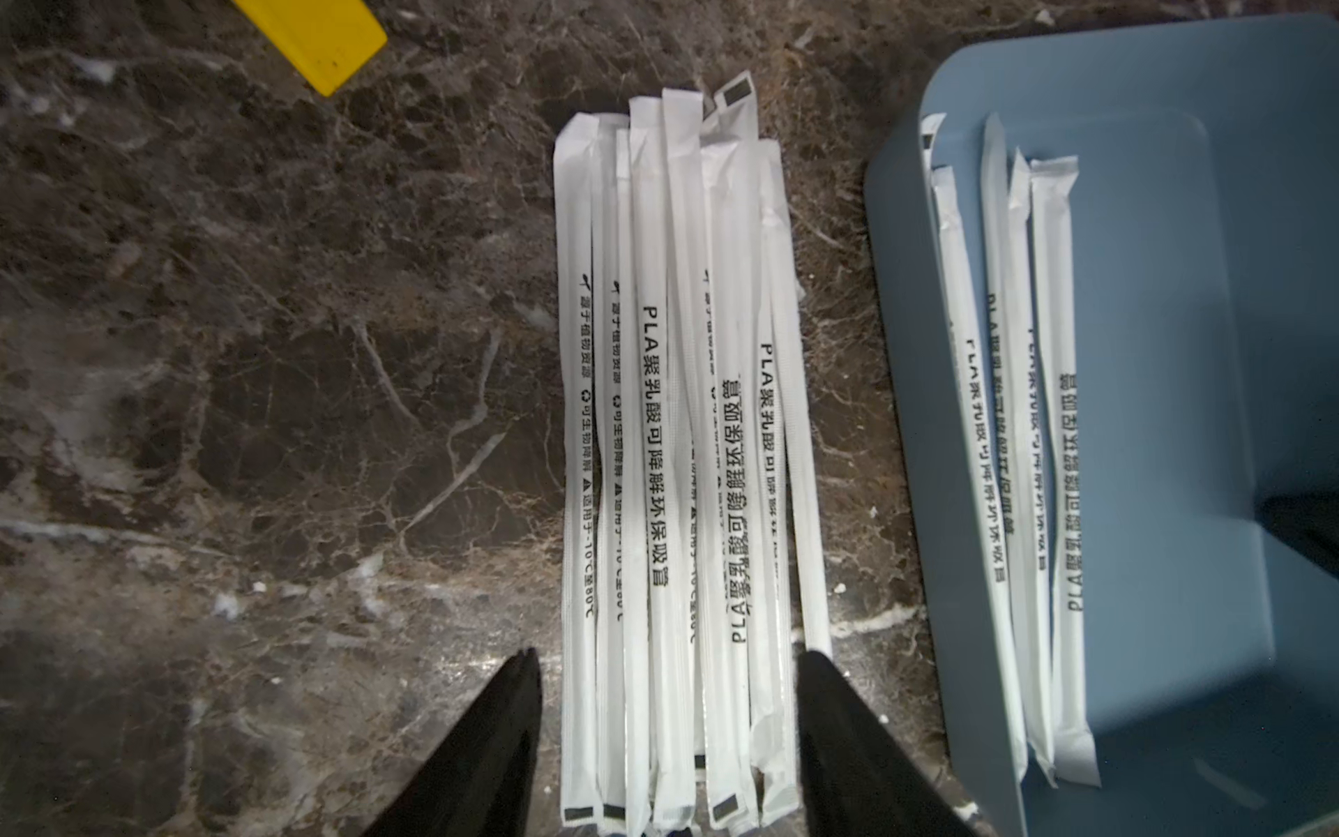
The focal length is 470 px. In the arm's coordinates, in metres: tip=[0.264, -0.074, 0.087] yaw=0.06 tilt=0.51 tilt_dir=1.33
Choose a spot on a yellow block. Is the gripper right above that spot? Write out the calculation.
Yellow block: pixel (328, 36)
Where the gripper would land: (625, 564)
Offset right in the picture ≈ -0.094 m
Offset up in the picture ≈ 0.162 m
Picture right, in the arm's axes = (cos(yaw), sin(yaw)) = (cos(0.06), sin(0.06)) = (0.998, 0.060)
Picture up, in the arm's axes = (-sin(yaw), cos(yaw)) = (-0.060, 0.998)
Move = offset right · picture right + offset up · picture up = -0.094 · (0.998, 0.060) + 0.162 · (-0.060, 0.998) = (-0.104, 0.156) m
Goal = tip + move = (0.264, -0.074) + (-0.104, 0.156) = (0.160, 0.082) m
Distance to move = √((-0.104)² + 0.156²) = 0.187 m
Lined up (within 0.02 m)? 0.187 ≥ 0.02, so no
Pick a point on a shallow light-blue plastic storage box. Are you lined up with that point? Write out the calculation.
Shallow light-blue plastic storage box: pixel (1192, 114)
Where the gripper would land: (625, 564)
Offset right in the picture ≈ 0.245 m
Offset up in the picture ≈ 0.170 m
Picture right, in the arm's axes = (cos(yaw), sin(yaw)) = (cos(0.06), sin(0.06)) = (0.998, 0.060)
Picture up, in the arm's axes = (-sin(yaw), cos(yaw)) = (-0.060, 0.998)
Move = offset right · picture right + offset up · picture up = 0.245 · (0.998, 0.060) + 0.170 · (-0.060, 0.998) = (0.234, 0.184) m
Goal = tip + move = (0.264, -0.074) + (0.234, 0.184) = (0.498, 0.110) m
Distance to move = √(0.234² + 0.184²) = 0.298 m
Lined up (within 0.02 m)? 0.298 ≥ 0.02, so no
